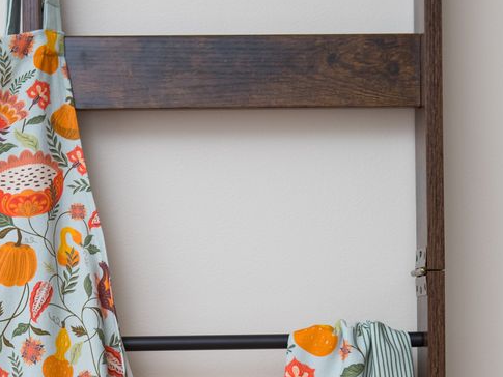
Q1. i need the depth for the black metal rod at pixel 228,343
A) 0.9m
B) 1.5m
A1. B)

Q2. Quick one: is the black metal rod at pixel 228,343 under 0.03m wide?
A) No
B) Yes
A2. B)

